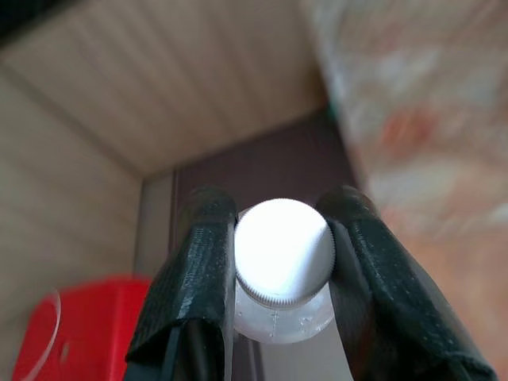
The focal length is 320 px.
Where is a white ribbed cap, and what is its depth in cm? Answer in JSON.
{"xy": [284, 250], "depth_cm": 8.0}
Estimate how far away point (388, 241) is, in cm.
6.6
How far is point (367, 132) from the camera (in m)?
0.255
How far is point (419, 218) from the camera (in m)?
0.206
